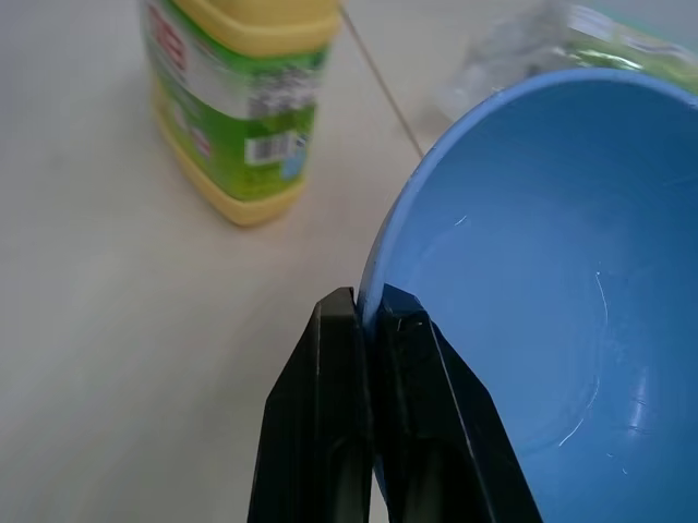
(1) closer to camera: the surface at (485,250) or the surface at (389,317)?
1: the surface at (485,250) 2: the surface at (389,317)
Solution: 2
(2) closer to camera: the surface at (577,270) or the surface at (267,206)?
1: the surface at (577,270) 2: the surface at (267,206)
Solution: 1
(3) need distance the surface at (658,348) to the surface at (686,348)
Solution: 8 millimeters
